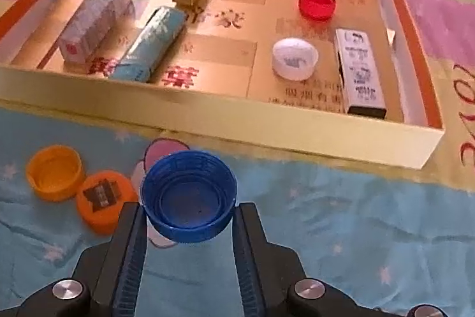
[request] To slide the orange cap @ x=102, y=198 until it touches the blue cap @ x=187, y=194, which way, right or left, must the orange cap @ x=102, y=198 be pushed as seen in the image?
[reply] right
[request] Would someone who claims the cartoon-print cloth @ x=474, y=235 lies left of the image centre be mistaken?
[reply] yes
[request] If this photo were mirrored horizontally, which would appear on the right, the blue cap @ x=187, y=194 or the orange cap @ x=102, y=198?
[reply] the orange cap
